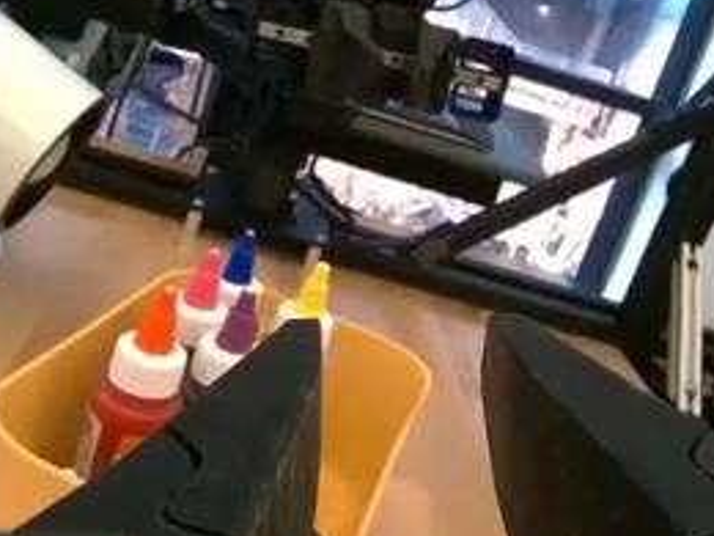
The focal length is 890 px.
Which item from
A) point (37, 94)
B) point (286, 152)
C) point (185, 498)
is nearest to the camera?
point (185, 498)

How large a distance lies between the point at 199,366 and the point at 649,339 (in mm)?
576

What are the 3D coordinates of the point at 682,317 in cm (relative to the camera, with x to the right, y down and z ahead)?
(27.7, 4.1, 77.3)

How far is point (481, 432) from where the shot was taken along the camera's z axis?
0.589 m

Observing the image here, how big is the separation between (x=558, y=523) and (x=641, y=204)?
0.801 m

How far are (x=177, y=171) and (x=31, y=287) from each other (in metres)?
0.277

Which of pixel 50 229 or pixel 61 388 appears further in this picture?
pixel 50 229

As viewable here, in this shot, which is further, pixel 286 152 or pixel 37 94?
pixel 286 152

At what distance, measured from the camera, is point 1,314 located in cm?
52.0

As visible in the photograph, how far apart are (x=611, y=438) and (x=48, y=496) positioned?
25.2cm

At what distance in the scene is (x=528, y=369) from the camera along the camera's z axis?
9.1 cm

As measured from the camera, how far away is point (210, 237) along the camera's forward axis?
0.747 metres

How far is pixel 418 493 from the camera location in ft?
1.634

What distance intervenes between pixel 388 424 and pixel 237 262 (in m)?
0.116

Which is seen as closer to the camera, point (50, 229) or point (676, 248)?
point (50, 229)

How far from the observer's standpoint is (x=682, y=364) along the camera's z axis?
2.483 feet

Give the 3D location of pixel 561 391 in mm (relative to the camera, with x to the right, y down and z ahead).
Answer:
(19, 11, 84)

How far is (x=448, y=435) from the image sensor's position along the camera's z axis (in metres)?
0.570

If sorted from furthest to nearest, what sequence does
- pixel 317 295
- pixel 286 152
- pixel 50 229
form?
pixel 286 152 > pixel 50 229 > pixel 317 295

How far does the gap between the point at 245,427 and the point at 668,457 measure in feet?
0.108

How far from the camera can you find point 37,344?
1.658 feet

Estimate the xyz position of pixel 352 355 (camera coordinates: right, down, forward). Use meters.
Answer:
(-0.003, 0.045, 0.472)

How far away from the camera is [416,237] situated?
80.3 centimetres
